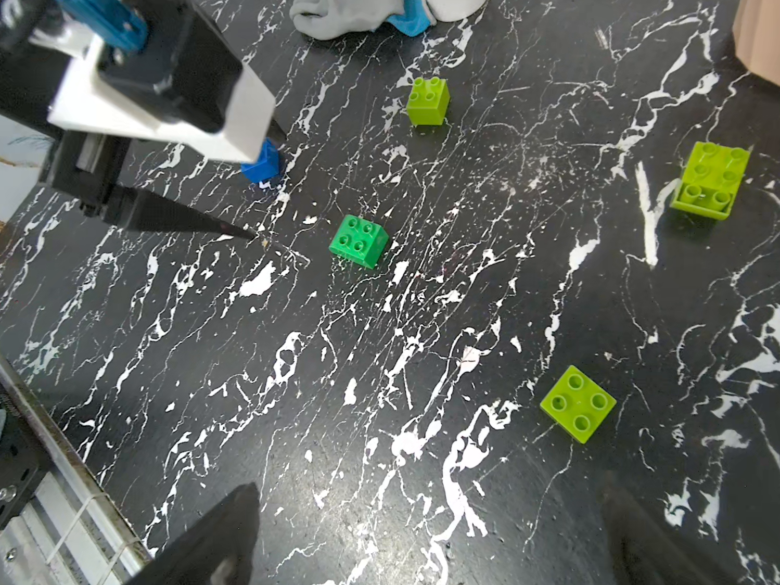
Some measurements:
If someone pokes the right side of the square lime brick at (578, 403) from the camera's perspective, does it slide closer or farther with respect to the dark green brick at (358, 240)? closer
Cutting a strip off one side of this photo to lose the square lime brick at (578, 403) but keep the small lime brick at (426, 101), which side should I cut, left or right? right
